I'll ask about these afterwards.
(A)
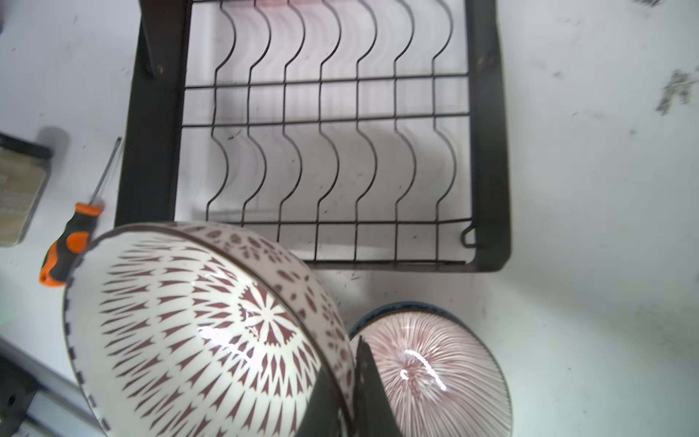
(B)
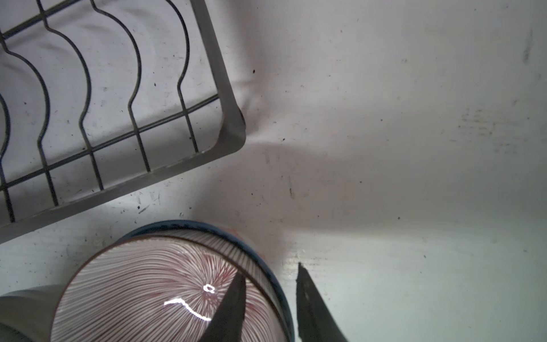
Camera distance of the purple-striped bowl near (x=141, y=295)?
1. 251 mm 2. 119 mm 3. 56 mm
2.

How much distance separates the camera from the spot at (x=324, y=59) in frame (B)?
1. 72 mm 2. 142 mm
2.

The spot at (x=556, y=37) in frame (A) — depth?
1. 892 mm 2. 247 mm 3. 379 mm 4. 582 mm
2.

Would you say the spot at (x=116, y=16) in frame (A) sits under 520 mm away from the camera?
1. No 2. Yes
2.

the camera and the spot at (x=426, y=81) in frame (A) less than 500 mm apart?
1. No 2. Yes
2.

